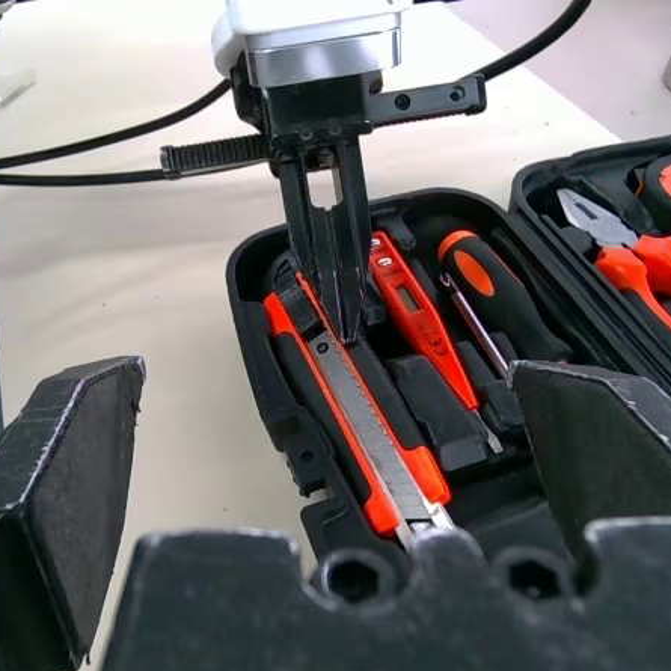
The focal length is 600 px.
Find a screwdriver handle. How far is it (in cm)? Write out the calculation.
Pixel: (492, 287)
Edge pixels: (481, 318), (523, 285)
Size in the image = √((523 − 481)² + (318 − 285)²) = 53 px
Actual size ≈ 2.3 cm
Distance from the camera = focal length × actual size ÷ size in the image = 600 × 2.3 ÷ 53 = 26.0 cm
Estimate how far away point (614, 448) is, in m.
0.073
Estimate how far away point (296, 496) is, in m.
0.232
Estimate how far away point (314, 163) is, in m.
0.219
